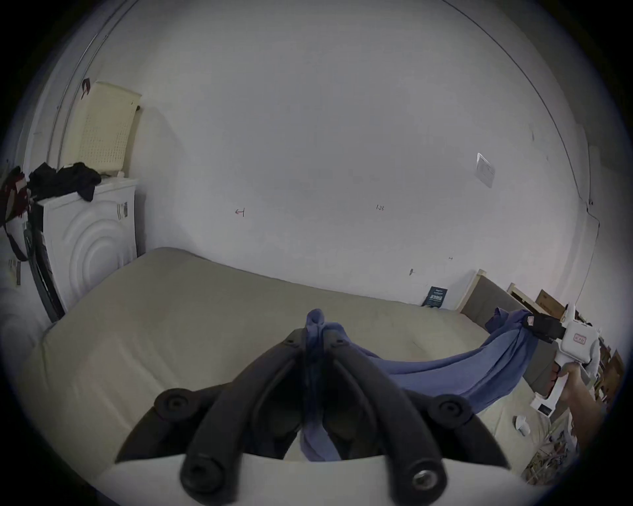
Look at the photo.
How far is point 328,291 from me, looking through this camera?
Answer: 36.9 inches
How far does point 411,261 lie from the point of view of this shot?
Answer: 39.4 inches
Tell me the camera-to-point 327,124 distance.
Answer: 28.4 inches
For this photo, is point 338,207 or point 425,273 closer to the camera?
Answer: point 338,207
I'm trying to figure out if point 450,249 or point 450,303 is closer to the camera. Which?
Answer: point 450,249
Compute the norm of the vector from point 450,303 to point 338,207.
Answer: 44.8 inches
